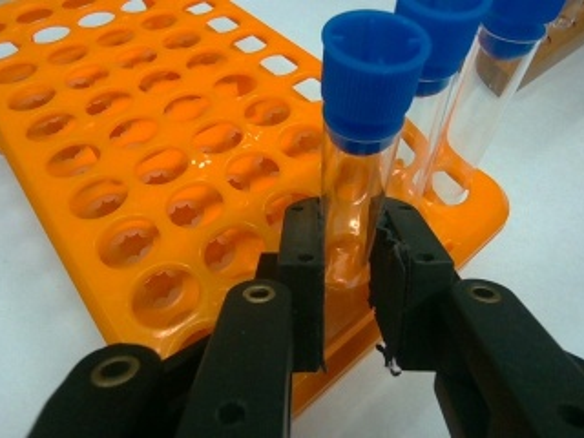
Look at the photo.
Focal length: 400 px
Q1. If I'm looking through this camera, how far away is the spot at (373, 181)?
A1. approx. 6.8 centimeters

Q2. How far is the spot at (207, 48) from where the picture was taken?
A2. approx. 18.2 centimeters

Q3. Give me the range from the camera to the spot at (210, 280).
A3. approx. 11.3 centimeters

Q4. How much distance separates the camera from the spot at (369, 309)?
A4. approx. 9.2 centimeters

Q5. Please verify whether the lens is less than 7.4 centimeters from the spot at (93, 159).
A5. no

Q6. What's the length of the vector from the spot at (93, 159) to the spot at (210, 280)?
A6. approx. 7.2 centimeters

